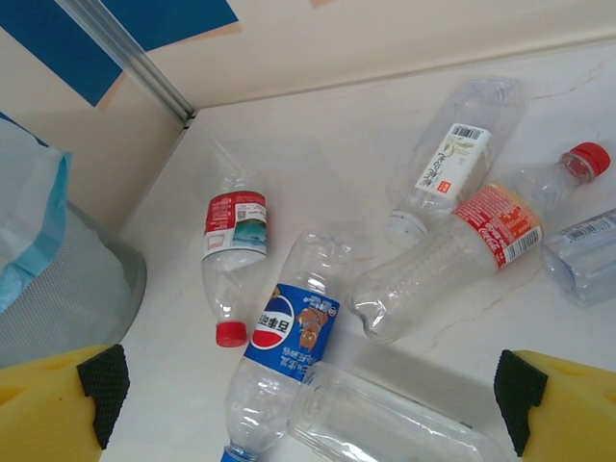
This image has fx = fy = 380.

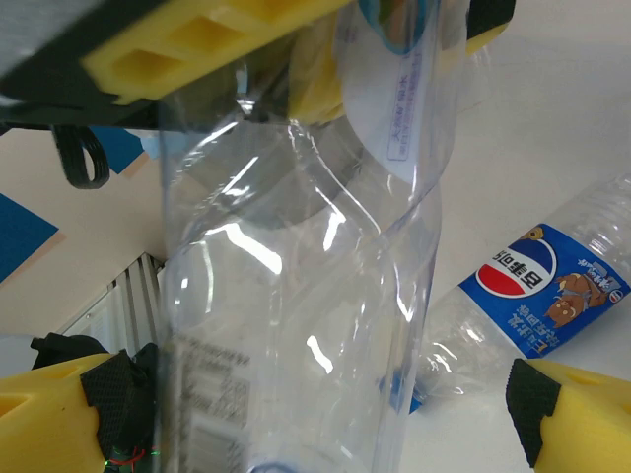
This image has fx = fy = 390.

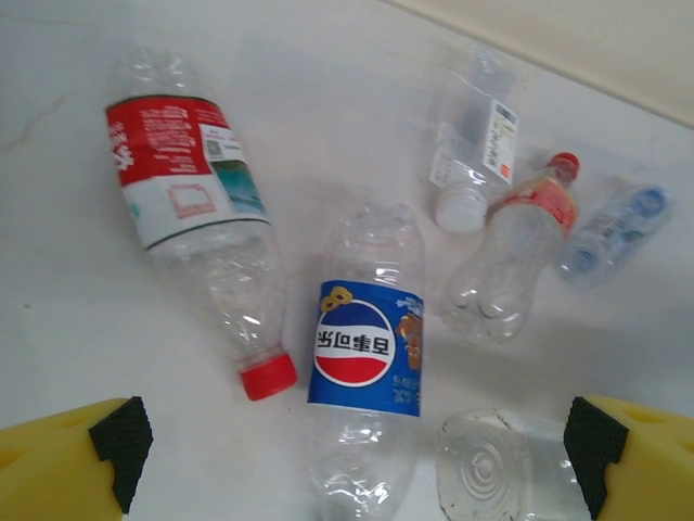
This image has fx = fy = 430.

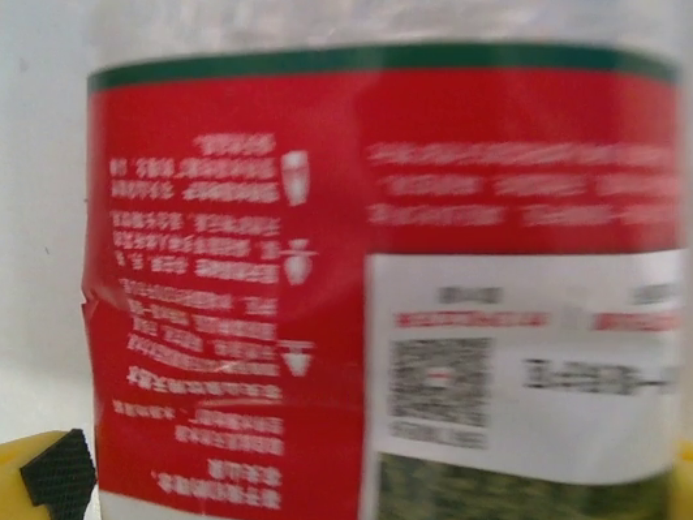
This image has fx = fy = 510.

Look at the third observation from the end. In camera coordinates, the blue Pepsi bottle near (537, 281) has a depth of 25 cm.
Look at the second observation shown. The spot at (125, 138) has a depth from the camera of 57 cm.
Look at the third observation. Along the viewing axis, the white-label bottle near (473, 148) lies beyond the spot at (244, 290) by 11 cm.
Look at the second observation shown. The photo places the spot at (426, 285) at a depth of 34 cm.
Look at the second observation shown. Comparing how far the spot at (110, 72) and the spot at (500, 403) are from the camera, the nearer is the spot at (110, 72).
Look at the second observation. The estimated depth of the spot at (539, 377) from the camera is 8 cm.
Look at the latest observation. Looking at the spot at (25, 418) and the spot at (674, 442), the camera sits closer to the spot at (674, 442).
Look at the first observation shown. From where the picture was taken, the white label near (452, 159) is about 35 cm away.
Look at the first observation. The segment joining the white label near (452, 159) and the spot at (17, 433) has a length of 36 cm.
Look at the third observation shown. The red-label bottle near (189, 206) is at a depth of 24 cm.
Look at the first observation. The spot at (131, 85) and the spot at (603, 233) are 79 cm apart.
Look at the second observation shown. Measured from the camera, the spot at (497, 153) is 39 cm away.
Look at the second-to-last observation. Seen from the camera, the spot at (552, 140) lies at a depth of 49 cm.
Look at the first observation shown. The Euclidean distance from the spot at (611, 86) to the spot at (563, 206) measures 15 cm.
